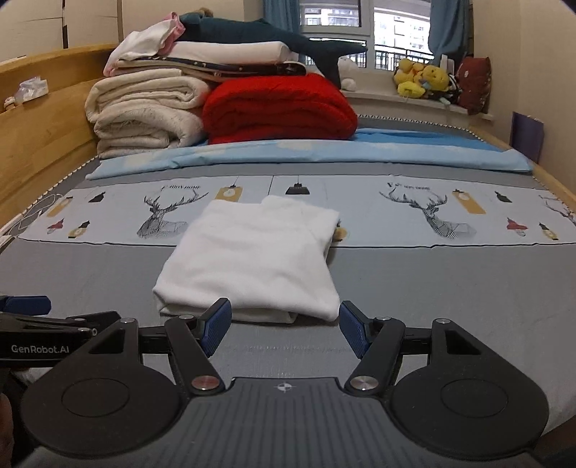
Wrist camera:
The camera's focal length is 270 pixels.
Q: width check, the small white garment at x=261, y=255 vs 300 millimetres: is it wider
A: No
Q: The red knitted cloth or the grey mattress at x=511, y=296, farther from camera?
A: It's the red knitted cloth.
